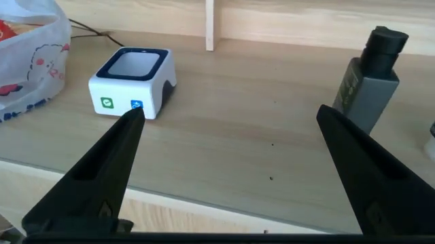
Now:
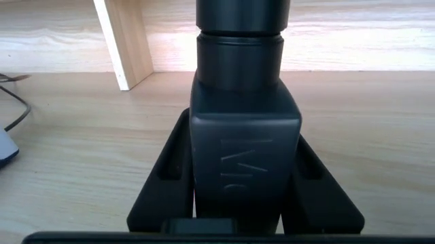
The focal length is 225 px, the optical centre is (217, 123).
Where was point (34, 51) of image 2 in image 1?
[118, 11]
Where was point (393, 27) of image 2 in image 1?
[408, 22]
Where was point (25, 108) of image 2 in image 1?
hidden
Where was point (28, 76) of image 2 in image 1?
[111, 32]
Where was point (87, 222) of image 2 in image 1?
[251, 117]
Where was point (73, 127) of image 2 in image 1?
[194, 73]
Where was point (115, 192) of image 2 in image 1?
[256, 106]
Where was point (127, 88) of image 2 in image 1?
[212, 49]
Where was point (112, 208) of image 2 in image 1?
[260, 112]
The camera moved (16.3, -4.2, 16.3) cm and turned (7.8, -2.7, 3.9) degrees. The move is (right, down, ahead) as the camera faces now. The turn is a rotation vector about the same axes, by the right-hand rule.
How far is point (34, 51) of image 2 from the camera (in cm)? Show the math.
Match in image 1: (118, 11)
Lens distortion: small
Without the rotation = (118, 11) rotated by (-7.8, 2.7, -3.9) degrees = (129, 55)
Shift in x = 129 − 34 = 95 px
Pixels from centre = 129 − 217 = -88 px
Depth = (focal length × move right − pixels from centre × move ahead) ÷ shift = (225 × 16.3 − (-88) × 16.3) ÷ 95 = (3667.5 − (-1434.4)) ÷ 95 = 5101.9 ÷ 95 = 53.7 cm
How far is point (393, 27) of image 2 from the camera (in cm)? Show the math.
Match in image 1: (408, 22)
Lens distortion: small
Without the rotation = (408, 22) rotated by (-7.8, 2.7, -3.9) degrees = (409, 41)
Shift in x = 409 − 393 = 16 px
Pixels from centre = 409 − 217 = 192 px
Depth = (focal length × move right − pixels from centre × move ahead) ÷ shift = (225 × 16.3 − 192 × 16.3) ÷ 16 = (3667.5 − 3129.6) ÷ 16 = 537.9 ÷ 16 = 33.6 cm
